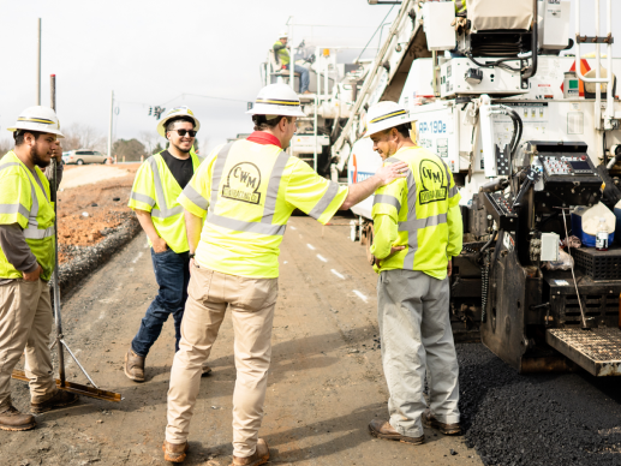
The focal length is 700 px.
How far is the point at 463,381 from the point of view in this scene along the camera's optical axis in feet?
16.7

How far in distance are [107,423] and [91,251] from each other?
7.11m

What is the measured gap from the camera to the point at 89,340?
6.30 m

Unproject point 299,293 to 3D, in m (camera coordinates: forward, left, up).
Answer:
(8.49, 0.13, -0.74)

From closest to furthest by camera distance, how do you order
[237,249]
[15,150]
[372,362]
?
[237,249] → [15,150] → [372,362]

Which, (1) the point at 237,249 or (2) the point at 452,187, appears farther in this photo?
(2) the point at 452,187

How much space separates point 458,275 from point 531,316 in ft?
4.08

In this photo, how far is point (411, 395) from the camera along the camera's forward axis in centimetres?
412

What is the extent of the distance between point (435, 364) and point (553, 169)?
1.84 metres

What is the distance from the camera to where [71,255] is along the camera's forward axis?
419 inches

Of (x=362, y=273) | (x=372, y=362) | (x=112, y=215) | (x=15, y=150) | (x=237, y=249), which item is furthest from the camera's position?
(x=112, y=215)

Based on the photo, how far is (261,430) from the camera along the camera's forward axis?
14.3 feet

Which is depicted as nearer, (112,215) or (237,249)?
(237,249)

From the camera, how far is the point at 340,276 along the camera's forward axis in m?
9.57

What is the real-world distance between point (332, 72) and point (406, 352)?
15.0 m

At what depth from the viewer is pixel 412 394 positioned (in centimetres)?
412

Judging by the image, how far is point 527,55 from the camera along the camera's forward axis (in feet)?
25.9

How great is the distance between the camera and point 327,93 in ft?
58.0

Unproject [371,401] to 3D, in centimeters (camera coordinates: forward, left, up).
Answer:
(484, -42, -117)

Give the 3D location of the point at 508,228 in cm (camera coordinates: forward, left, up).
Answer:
(492, -139, 3)

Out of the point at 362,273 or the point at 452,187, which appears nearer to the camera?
the point at 452,187

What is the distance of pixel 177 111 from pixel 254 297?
2.11 metres

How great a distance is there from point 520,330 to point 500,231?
743 millimetres
